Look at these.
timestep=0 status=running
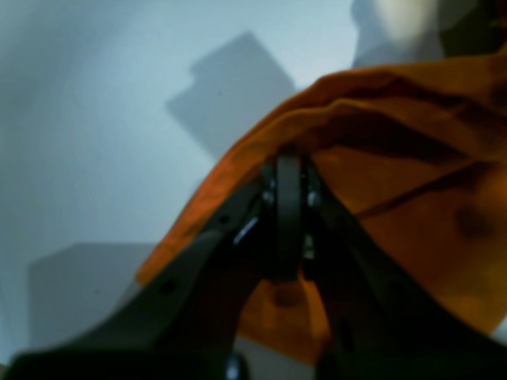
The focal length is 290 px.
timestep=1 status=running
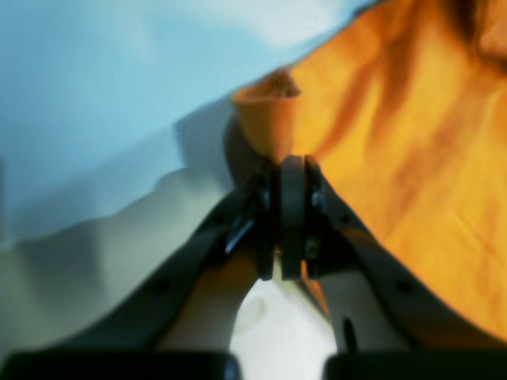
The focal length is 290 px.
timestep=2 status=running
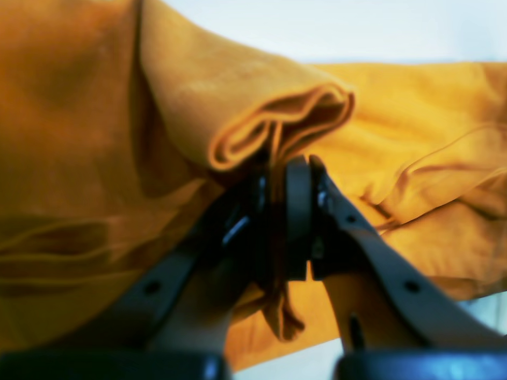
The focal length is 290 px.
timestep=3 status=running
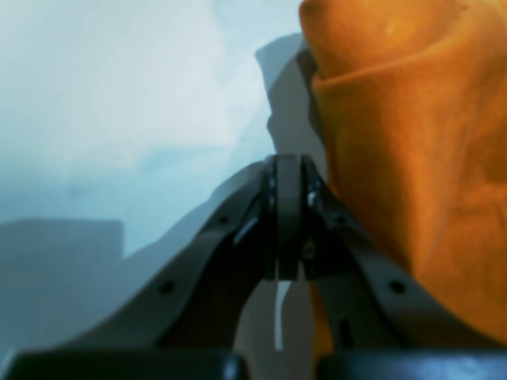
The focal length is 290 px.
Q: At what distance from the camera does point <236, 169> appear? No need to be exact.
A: roughly 120 mm
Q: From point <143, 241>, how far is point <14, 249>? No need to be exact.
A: roughly 41 mm
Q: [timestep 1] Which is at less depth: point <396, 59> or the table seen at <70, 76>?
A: the table seen at <70, 76>
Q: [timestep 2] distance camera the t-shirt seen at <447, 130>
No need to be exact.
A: roughly 201 mm
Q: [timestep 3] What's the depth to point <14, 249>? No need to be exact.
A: roughly 110 mm
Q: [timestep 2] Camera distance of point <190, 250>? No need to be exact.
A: roughly 75 mm
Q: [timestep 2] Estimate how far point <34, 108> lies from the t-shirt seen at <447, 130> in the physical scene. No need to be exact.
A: roughly 240 mm
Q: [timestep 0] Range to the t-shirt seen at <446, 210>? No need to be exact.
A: roughly 115 mm
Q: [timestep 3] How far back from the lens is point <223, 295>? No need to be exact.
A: roughly 79 mm
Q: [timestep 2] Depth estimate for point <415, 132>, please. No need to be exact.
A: roughly 191 mm
